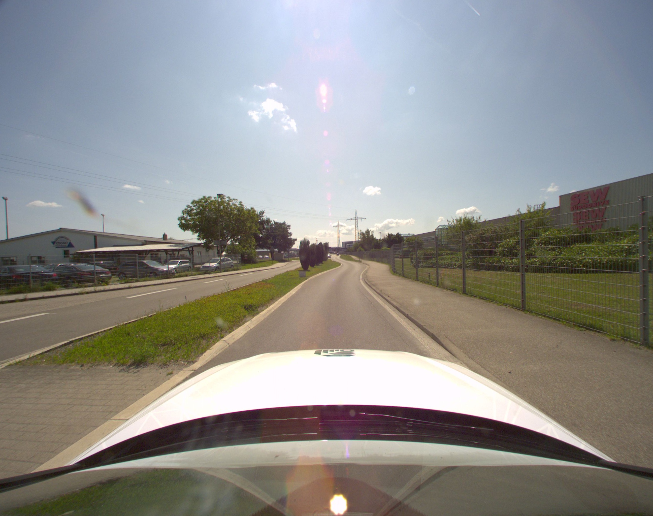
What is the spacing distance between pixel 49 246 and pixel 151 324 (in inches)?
1791

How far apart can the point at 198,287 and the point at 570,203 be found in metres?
67.2

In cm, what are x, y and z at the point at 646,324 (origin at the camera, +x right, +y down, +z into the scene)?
(526, 112, 407)

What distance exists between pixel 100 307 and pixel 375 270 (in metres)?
18.3

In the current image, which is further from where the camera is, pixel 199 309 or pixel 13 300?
pixel 13 300

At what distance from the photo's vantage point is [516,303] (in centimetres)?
595

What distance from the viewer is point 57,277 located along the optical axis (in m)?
13.4

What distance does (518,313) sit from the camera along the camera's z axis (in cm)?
528

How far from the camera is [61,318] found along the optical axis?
654 centimetres

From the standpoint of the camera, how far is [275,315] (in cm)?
640

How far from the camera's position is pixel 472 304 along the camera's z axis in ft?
20.6

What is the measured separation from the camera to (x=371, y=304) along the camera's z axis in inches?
298

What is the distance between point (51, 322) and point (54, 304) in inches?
178

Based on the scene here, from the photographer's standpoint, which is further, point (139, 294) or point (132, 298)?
point (139, 294)

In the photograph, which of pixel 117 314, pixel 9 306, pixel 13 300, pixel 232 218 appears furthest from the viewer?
pixel 232 218

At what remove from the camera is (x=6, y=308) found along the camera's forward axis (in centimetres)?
857

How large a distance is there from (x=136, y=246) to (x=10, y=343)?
3553 centimetres

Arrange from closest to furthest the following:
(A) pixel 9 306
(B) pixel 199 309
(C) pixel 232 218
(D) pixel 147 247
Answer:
(B) pixel 199 309 < (A) pixel 9 306 < (D) pixel 147 247 < (C) pixel 232 218

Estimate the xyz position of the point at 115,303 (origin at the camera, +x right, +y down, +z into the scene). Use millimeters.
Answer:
(-7847, 1684, 8873)

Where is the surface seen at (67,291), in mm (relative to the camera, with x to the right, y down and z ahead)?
(-13449, 1771, 12486)

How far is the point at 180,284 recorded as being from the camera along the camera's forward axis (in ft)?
50.7

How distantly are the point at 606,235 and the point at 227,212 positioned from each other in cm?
3839

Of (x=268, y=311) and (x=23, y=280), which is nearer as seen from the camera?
(x=268, y=311)
